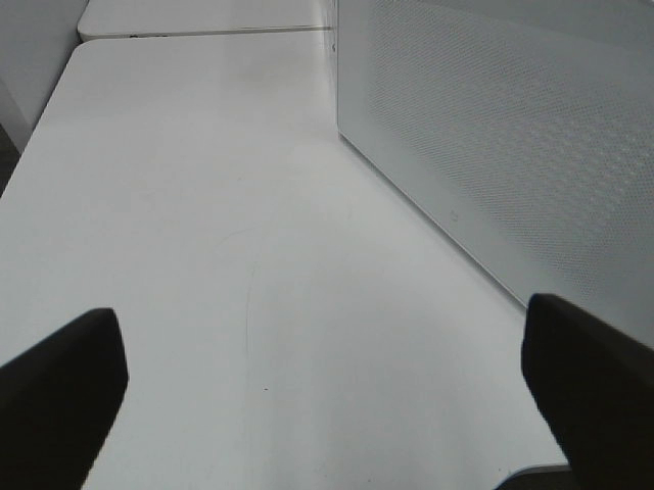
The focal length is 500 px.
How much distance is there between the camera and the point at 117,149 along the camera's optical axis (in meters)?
0.542

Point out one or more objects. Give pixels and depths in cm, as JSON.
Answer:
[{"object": "microwave door", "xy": [510, 132], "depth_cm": 33.3}]

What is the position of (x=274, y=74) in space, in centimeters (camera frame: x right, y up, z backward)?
(-6.3, 18.4, -62.4)

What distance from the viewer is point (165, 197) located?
19.43 inches

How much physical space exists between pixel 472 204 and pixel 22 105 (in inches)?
19.33

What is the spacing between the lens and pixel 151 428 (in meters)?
0.350

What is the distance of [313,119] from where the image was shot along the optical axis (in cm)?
56.5

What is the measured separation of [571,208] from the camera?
31.5 cm

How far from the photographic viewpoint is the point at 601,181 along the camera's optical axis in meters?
0.288

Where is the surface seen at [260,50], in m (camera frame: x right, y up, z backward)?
(-0.085, 0.224, -0.659)

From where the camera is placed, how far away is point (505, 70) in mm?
316

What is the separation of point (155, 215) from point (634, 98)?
15.34 inches

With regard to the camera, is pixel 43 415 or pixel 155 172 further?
pixel 155 172

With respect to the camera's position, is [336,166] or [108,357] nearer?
[108,357]

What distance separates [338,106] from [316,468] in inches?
13.18

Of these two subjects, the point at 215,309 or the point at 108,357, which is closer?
the point at 108,357

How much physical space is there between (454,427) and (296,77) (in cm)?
43.7

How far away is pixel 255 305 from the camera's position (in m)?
0.411
